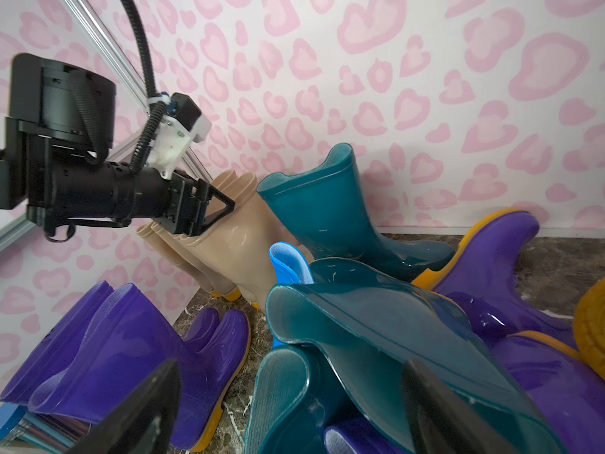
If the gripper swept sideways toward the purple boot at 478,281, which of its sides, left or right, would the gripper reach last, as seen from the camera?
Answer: right
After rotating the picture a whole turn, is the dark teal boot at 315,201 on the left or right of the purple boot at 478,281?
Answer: left
